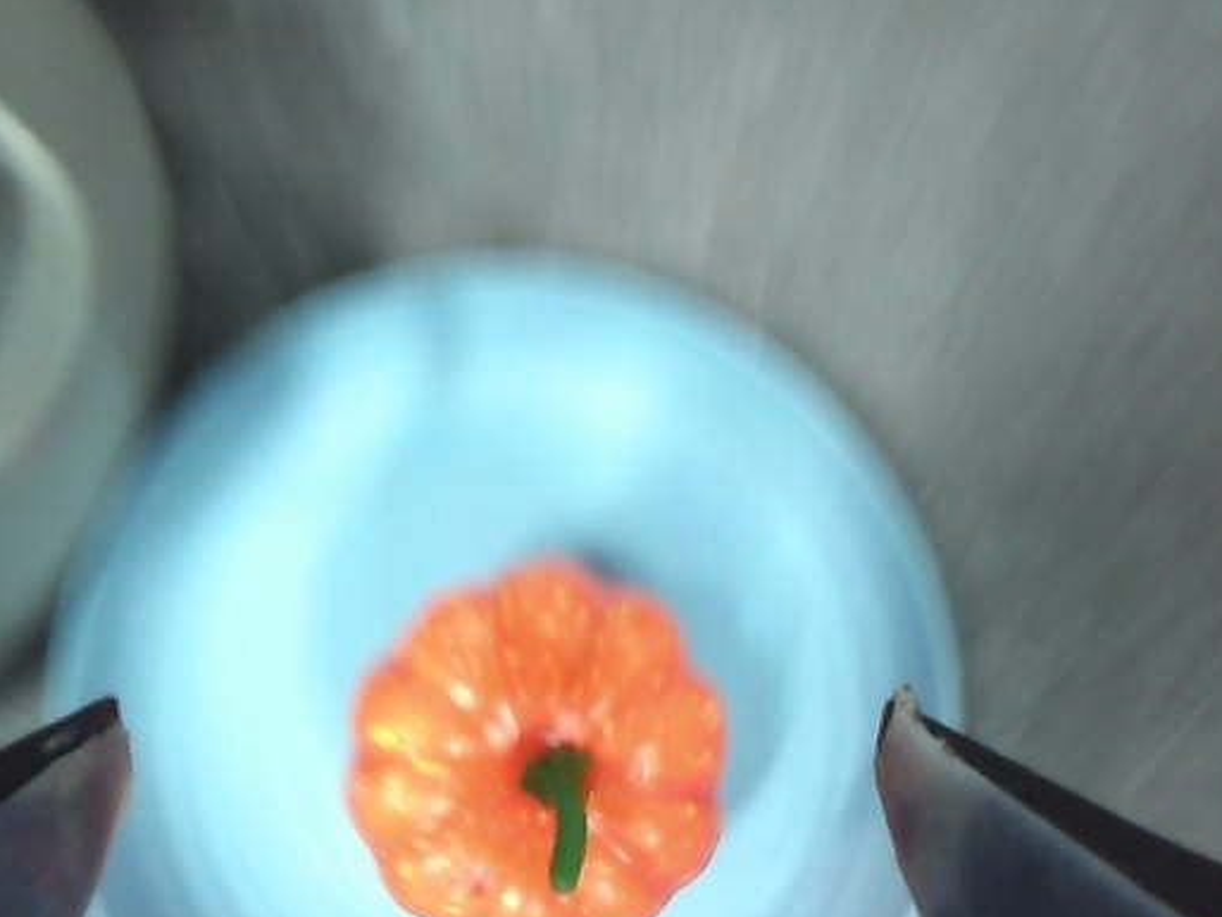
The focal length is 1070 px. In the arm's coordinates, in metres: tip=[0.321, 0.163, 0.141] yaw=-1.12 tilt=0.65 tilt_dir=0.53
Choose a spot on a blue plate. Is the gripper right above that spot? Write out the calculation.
Blue plate: pixel (437, 422)
Spot straight below the gripper: (525, 760)
Error right in the image ≈ -0.024 m
Error up in the image ≈ 0.087 m
Image right, in the arm's axes = (cos(yaw), sin(yaw)) = (cos(-1.12), sin(-1.12)) = (0.436, -0.900)
Image up, in the arm's axes = (-sin(yaw), cos(yaw)) = (0.900, 0.436)
Move = error right × image right + error up × image up = -0.024 × (0.436, -0.900) + 0.087 × (0.900, 0.436) = (0.068, 0.060) m
Target = tip + move = (0.321, 0.163) + (0.068, 0.060) = (0.389, 0.223) m
Length of the move = √(0.068² + 0.060²) = 0.091 m
Lined up (within 0.02 m)? 0.091 ≥ 0.02, so no
